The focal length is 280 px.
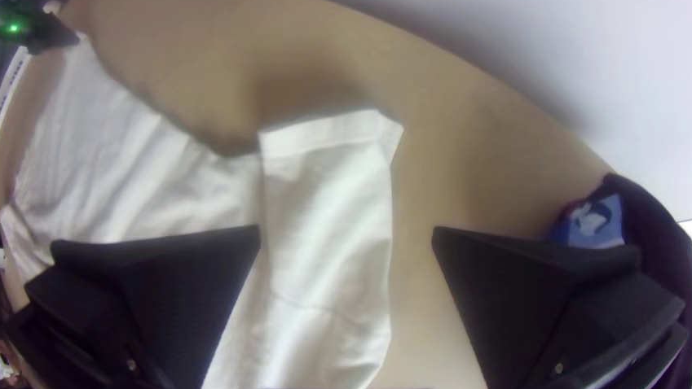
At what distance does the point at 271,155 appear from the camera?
0.646ft

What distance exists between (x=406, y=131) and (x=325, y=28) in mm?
128

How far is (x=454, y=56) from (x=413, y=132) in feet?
0.302

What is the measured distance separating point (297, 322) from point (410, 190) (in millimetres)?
131

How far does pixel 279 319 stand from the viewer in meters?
0.192

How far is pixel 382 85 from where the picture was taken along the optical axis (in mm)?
222

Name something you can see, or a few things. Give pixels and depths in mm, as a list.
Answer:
- sleeve (327,212): 193 mm

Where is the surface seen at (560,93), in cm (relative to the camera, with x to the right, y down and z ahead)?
(31.5, -13.6, 30.0)

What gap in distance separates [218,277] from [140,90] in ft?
0.897

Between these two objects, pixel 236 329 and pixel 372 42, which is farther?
pixel 372 42

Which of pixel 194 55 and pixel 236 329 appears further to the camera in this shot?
pixel 194 55

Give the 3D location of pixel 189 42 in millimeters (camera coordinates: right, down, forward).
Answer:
(-171, -158, 234)

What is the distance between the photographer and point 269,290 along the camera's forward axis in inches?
7.78

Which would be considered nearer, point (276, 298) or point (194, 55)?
point (276, 298)

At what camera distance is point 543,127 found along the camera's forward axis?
0.214m

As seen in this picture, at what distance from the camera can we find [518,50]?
0.284 meters

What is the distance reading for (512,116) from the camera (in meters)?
0.216

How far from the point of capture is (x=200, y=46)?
0.765 feet
